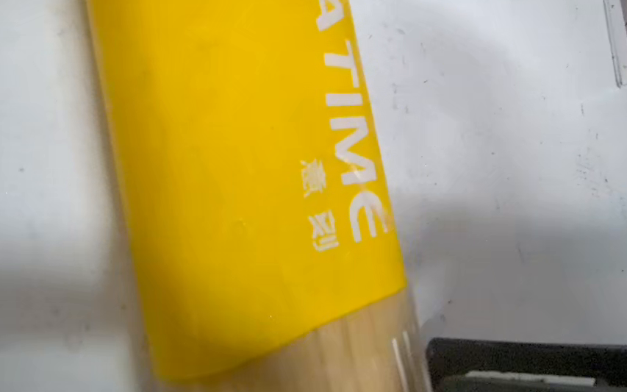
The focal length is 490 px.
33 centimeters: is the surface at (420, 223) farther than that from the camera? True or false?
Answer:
false
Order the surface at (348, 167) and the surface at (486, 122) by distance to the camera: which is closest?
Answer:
the surface at (348, 167)
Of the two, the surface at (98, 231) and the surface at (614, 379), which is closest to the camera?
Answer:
the surface at (98, 231)
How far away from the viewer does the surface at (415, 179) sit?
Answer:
20.8 centimeters
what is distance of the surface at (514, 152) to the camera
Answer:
29.1 centimeters
